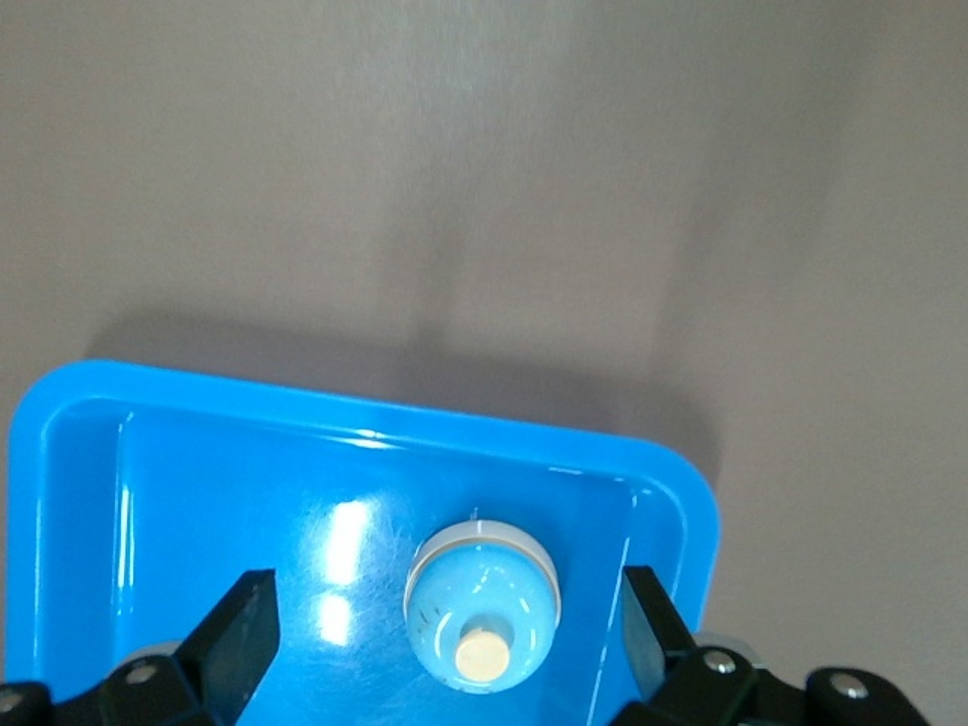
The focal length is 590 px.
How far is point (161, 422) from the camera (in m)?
0.241
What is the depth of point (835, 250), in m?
0.226
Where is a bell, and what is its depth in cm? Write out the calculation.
Pixel: (480, 596)
Edge pixels: (461, 689), (502, 522)
Size in pixels = √((502 - 461)² + (689 - 522)²) = 172 px
True size ≈ 6.3 cm
Depth = focal length · true size / size in pixels = 590 · 6.3 / 172 = 21.6 cm
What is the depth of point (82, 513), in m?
0.230
